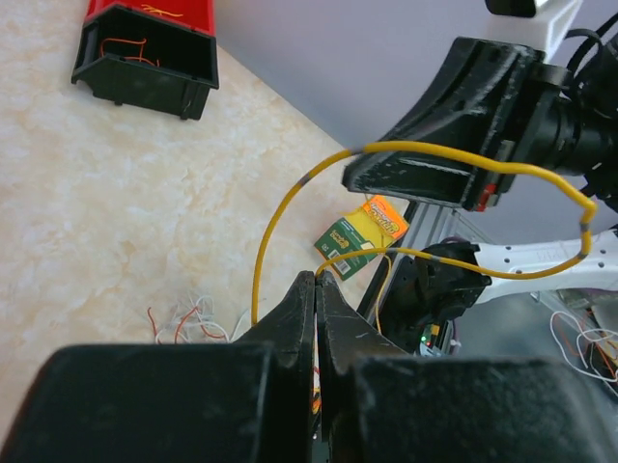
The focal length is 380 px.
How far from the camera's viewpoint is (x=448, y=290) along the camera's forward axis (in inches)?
17.63

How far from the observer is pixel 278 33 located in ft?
2.379

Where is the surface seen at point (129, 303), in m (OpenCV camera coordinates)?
(-0.197, 0.076, 0.400)

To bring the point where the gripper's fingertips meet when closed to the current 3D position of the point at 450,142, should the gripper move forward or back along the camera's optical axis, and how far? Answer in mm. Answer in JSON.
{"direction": "forward", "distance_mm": 81}

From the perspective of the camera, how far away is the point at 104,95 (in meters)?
0.517

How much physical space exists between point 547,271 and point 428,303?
0.449 ft

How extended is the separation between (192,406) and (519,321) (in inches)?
30.71

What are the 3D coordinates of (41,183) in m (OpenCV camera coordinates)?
(-0.309, -0.055, 0.422)

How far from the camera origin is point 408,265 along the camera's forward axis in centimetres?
61.8

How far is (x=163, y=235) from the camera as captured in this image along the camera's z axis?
0.459 metres

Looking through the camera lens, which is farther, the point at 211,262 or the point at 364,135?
the point at 364,135

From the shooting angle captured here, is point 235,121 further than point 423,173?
Yes

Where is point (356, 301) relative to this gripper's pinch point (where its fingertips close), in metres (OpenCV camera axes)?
(0.061, 0.081, 0.396)

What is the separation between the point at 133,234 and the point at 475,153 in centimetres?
38.0

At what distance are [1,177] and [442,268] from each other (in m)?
0.512

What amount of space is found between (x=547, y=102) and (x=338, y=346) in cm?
21.4

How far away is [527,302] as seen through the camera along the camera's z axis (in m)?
0.733

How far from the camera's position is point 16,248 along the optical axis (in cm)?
37.7

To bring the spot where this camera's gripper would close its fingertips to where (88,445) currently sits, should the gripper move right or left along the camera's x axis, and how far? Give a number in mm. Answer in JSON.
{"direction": "left", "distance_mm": 19}

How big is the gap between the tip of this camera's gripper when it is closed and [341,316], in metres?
0.053

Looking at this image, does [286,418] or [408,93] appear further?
[408,93]

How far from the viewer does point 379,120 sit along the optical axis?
28.91 inches

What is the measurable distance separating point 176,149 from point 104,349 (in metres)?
0.547

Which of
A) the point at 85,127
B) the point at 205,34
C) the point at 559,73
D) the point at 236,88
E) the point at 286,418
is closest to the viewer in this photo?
the point at 286,418

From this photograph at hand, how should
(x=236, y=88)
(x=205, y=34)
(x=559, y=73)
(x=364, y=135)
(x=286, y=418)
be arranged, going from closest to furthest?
(x=286, y=418) < (x=559, y=73) < (x=205, y=34) < (x=236, y=88) < (x=364, y=135)

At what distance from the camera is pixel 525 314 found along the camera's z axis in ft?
2.324

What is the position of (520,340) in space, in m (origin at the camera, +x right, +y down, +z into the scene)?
(0.366, 0.191, 0.662)
